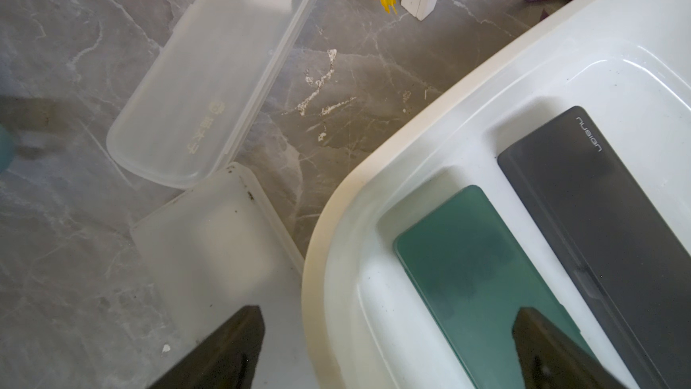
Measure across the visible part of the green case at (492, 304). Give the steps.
Real span ≈ 7.0 cm
Edges: (446, 337), (538, 273)
Apparent span = √((538 - 446)² + (337 - 273)²) = 112 px
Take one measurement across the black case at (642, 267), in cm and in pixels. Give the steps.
Real span ≈ 7.4 cm
Edges: (589, 306), (679, 241)
Apparent span = √((679 - 589)² + (306 - 241)²) = 111 px
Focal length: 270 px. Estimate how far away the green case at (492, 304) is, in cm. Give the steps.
Distance from the camera = focal length · real span / apparent span = 270 · 7.0 / 112 = 16.9 cm
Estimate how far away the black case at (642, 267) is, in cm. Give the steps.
Distance from the camera = focal length · real span / apparent span = 270 · 7.4 / 111 = 18.0 cm
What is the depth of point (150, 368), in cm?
16.1
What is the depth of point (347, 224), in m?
0.117
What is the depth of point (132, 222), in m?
0.179
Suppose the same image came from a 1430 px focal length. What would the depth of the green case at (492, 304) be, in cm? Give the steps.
Distance from the camera = focal length · real span / apparent span = 1430 · 7.0 / 112 = 89.4 cm
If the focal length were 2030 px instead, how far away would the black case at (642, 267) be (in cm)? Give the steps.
Distance from the camera = focal length · real span / apparent span = 2030 · 7.4 / 111 = 135.3 cm
